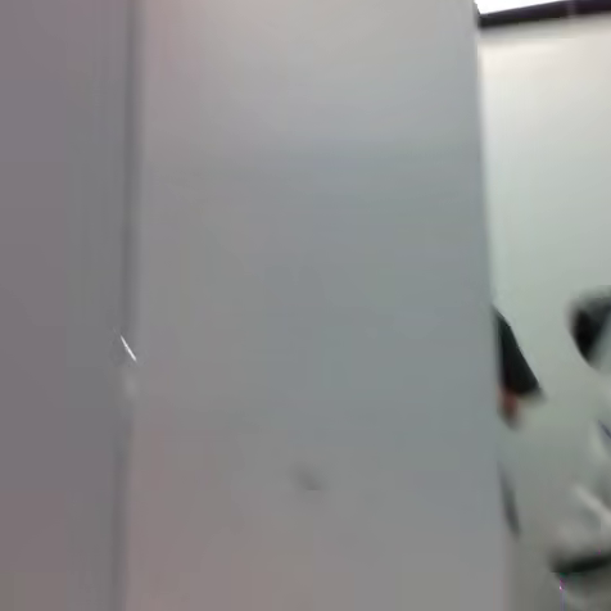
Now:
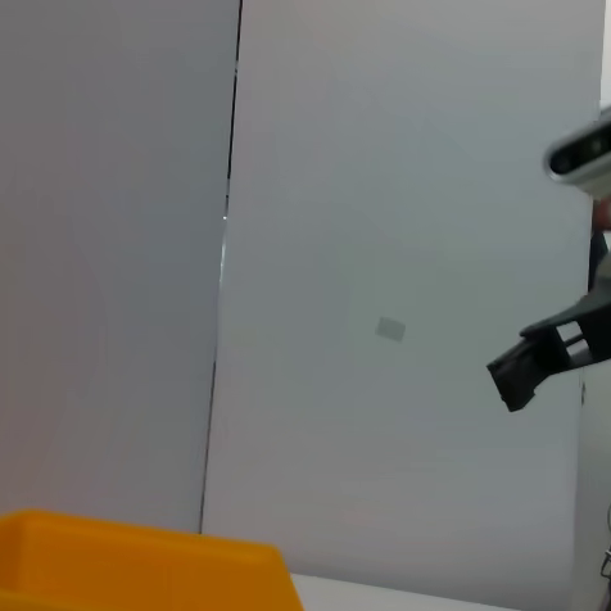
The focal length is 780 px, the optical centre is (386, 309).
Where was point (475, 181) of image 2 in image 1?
[376, 312]
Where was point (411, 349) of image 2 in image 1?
[330, 490]
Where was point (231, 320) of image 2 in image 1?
[136, 482]
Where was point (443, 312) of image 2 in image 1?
[359, 447]
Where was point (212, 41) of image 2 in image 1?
[94, 199]
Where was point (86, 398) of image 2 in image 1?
out of view
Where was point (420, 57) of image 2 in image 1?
[308, 196]
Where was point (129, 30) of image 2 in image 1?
[3, 204]
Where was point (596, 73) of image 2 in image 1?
[478, 200]
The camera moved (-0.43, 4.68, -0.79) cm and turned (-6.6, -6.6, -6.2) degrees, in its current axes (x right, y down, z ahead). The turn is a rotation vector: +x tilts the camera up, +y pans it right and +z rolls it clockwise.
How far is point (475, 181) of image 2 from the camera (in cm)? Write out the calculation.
Same point in image 1: (376, 312)
Lens distortion: small
With the camera's turn undone = (376, 312) rotated by (6.6, 6.6, 6.2) degrees = (471, 225)
Parallax in y = 225 - 181 = 44 px
Pixels from centre = 225 - 309 = -84 px
Depth = (focal length * move down - pixels from centre * move ahead) / parallax = (780 * 4.68 - (-84) * (-0.79)) / 44 = (3650.4 - 66.36) / 44 = 3584.04 / 44 = 81.5 cm
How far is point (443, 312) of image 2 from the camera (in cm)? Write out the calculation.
Same point in image 1: (359, 447)
Lens distortion: small
With the camera's turn undone = (359, 447) rotated by (6.6, 6.6, 6.2) degrees = (439, 357)
Parallax in y = 357 - 312 = 45 px
Pixels from centre = 357 - 309 = 48 px
Depth = (focal length * move down - pixels from centre * move ahead) / parallax = (780 * 4.68 - 48 * (-0.79)) / 45 = (3650.4 - (-37.92)) / 45 = 3688.32 / 45 = 82.0 cm
